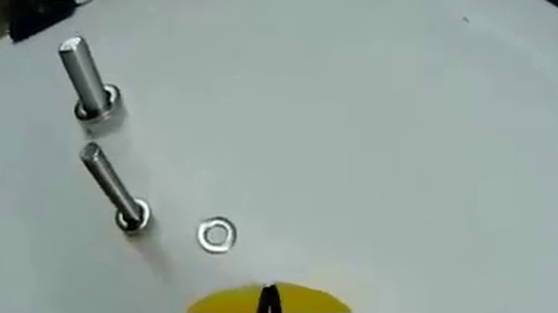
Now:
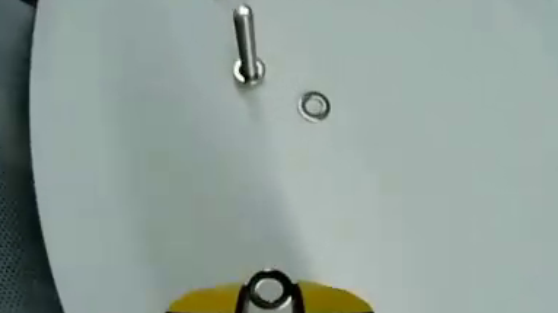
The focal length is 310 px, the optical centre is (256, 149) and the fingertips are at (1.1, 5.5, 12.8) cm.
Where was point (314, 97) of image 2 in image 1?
[215, 223]
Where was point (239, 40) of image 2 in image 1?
[104, 186]
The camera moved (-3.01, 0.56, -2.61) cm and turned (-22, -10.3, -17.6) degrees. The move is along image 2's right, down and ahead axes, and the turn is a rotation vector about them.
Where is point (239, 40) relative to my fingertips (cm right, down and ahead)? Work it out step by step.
Match in image 1: (104, 186)
Lens distortion: too large to triangulate
Depth by eye ≈ 15.2 cm
Right of the camera ≈ -0.9 cm
Down from the camera ≈ -5.6 cm
Offset = (right, down, depth) − fingertips = (-0.9, -5.6, 15.2) − (1.1, 5.5, 12.8) = (-2.0, -11.1, 2.4) cm
If I closed now, would that point be between the fingertips? no
